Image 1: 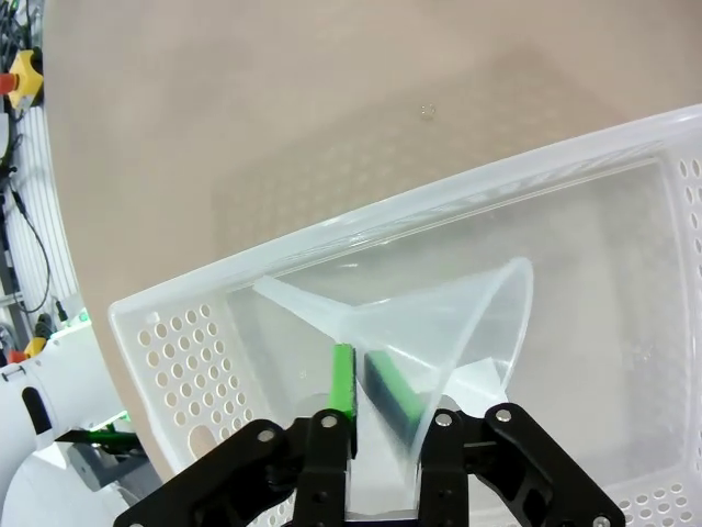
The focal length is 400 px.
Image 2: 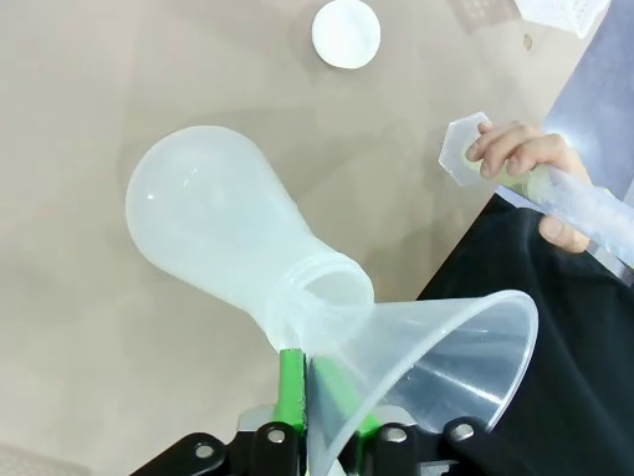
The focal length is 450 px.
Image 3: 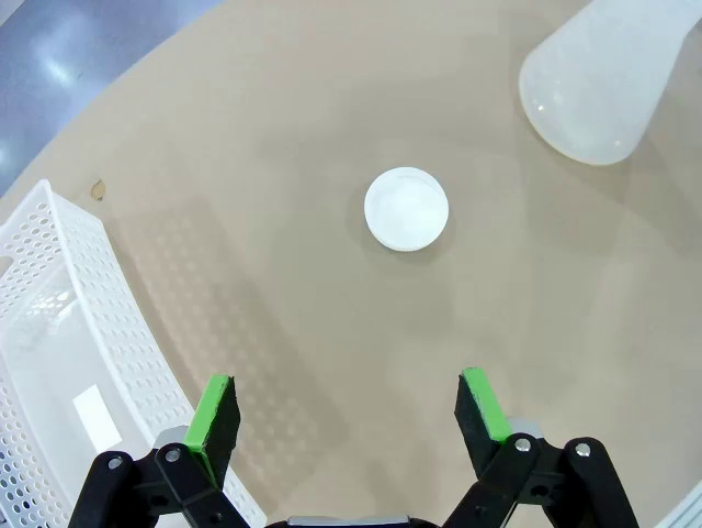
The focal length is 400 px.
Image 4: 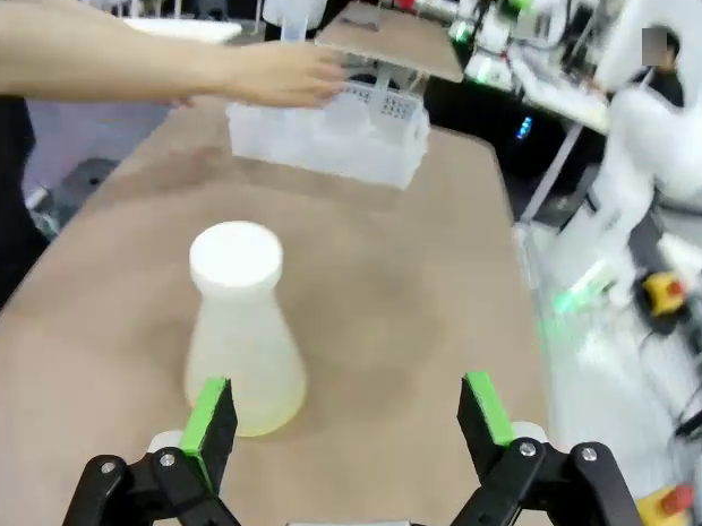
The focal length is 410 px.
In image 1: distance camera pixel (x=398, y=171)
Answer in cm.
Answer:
About 18.7 cm.
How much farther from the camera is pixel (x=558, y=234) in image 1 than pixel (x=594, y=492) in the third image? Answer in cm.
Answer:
9.3 cm.
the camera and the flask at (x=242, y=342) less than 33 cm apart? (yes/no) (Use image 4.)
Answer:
Yes.
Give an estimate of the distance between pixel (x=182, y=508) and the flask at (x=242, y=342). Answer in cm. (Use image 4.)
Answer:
About 17.3 cm.
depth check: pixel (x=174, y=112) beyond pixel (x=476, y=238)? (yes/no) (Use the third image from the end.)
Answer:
No.
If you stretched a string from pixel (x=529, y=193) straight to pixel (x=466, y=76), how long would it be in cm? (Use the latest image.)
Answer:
About 104.0 cm.
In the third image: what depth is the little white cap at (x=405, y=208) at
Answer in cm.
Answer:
About 24.8 cm.
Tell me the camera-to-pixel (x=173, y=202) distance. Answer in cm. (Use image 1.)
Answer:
About 24.2 cm.
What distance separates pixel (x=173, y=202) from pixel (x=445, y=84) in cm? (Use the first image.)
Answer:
About 18.2 cm.
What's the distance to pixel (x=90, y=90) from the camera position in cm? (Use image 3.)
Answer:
About 131.9 cm.
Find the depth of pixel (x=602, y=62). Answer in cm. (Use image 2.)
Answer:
About 215.1 cm.
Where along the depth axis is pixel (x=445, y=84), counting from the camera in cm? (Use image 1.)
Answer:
About 17.0 cm.
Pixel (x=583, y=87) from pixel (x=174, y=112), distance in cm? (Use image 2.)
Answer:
About 252.0 cm.
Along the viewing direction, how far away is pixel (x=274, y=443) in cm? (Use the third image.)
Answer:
About 24.3 cm.
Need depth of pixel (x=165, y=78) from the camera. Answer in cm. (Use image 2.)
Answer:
About 26.3 cm.
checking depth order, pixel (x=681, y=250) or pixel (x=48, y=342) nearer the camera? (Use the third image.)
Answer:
Pixel (x=681, y=250).
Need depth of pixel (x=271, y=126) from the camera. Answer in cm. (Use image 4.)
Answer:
About 53.4 cm.
